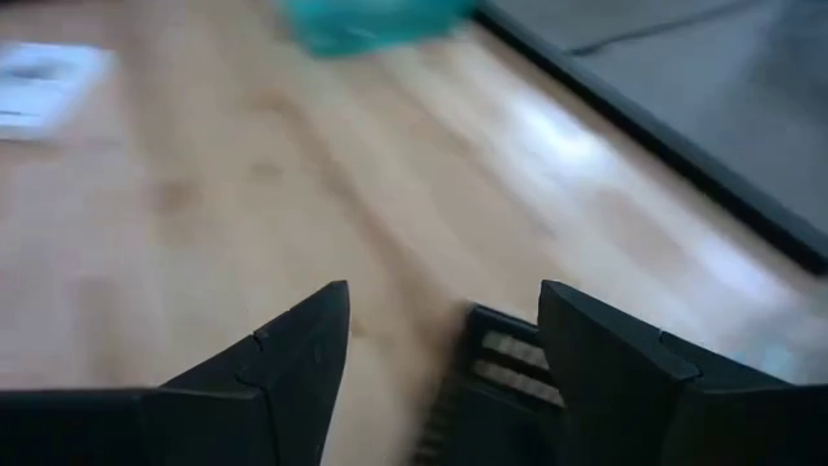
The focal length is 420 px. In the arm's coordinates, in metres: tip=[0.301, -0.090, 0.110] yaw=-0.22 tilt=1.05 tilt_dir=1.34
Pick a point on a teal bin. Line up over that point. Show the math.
Teal bin: pixel (340, 26)
Spot straight below the gripper: (429, 428)
Gap right in the picture ≈ -0.075 m
Gap up in the picture ≈ 0.342 m
Picture right, in the arm's axes = (cos(yaw), sin(yaw)) = (cos(-0.22), sin(-0.22)) = (0.976, -0.218)
Picture up, in the arm's axes = (-sin(yaw), cos(yaw)) = (0.218, 0.976)
Move = gap right × picture right + gap up × picture up = -0.075 × (0.976, -0.218) + 0.342 × (0.218, 0.976) = (0.001, 0.350) m
Target = tip + move = (0.301, -0.090) + (0.001, 0.350) = (0.302, 0.260) m
Distance to move = √(0.001² + 0.350²) = 0.350 m
Already lined up (within 0.02 m)? 0.350 ≥ 0.02, so no
